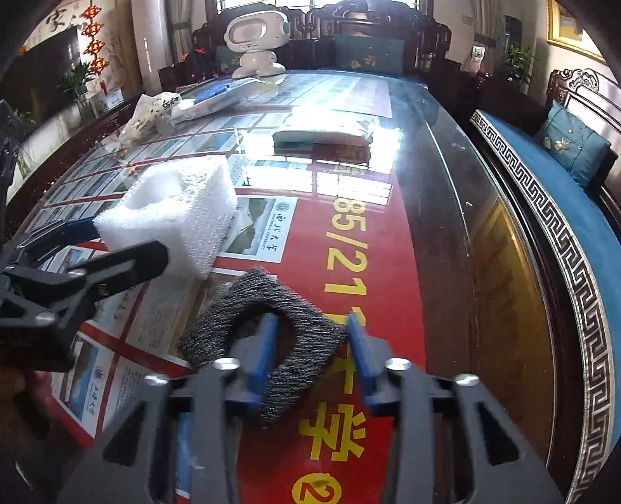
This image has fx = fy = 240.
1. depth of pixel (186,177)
14.7 centimetres
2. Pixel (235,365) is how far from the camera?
7.7 centimetres
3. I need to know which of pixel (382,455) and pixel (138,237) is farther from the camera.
pixel (138,237)
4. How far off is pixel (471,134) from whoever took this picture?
89.4 centimetres
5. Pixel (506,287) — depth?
14.1 centimetres
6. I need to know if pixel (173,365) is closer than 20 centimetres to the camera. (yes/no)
yes
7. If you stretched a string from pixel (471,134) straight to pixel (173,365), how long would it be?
140.2 centimetres
